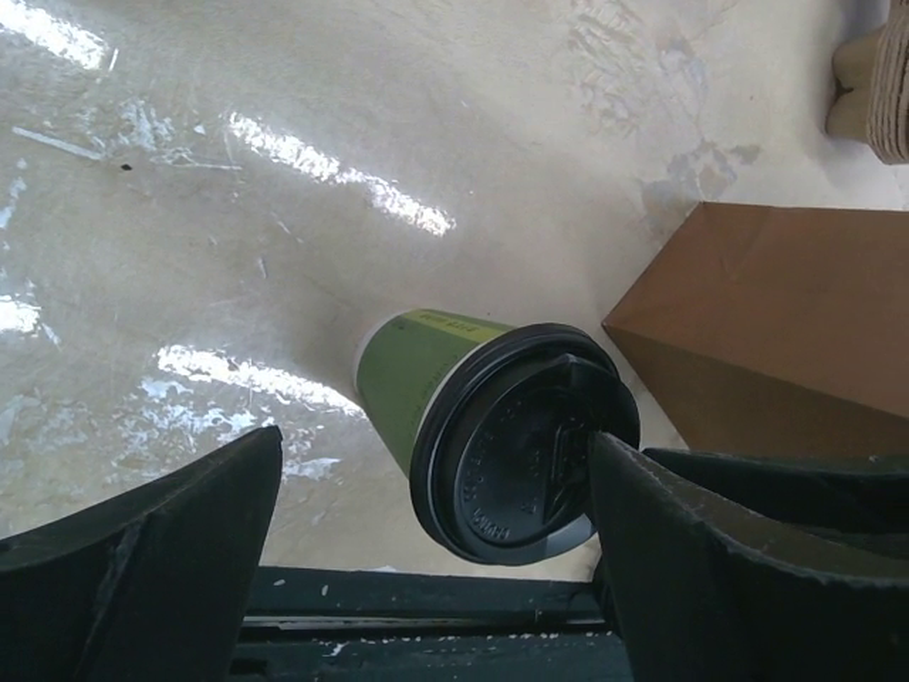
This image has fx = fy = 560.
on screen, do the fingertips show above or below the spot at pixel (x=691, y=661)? above
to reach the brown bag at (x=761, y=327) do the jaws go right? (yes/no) yes
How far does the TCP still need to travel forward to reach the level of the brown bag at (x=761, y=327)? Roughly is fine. approximately 4 in
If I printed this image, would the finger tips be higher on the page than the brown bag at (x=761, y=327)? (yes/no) no
